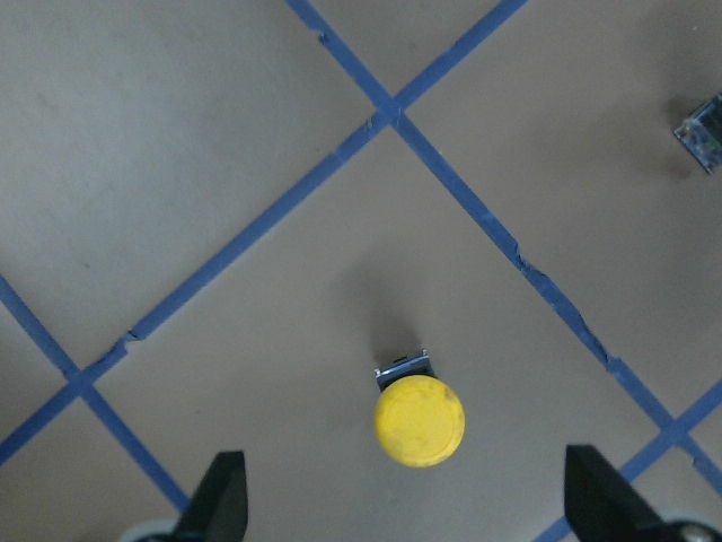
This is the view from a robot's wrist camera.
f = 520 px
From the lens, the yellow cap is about 22.5 cm away.
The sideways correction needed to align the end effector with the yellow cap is 1.2 cm to the right.
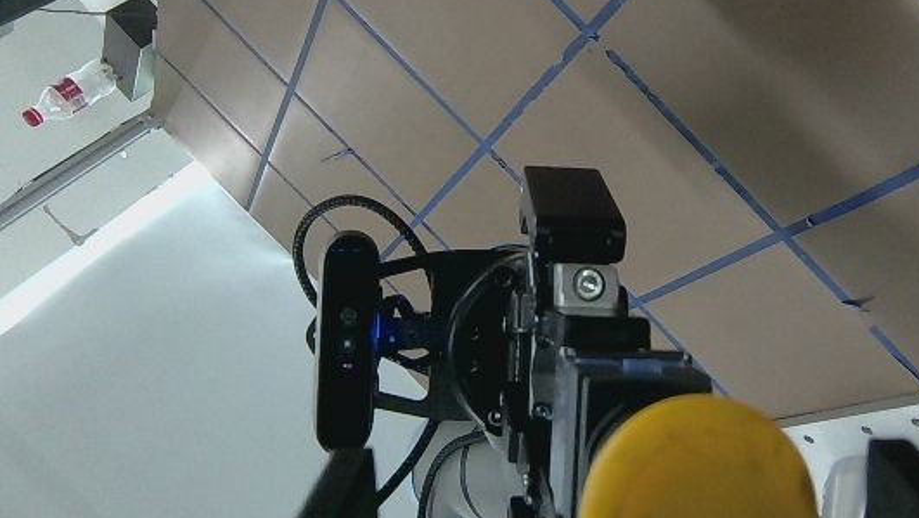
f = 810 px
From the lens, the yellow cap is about 14.8 cm away.
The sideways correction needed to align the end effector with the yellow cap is 1.4 cm to the right.
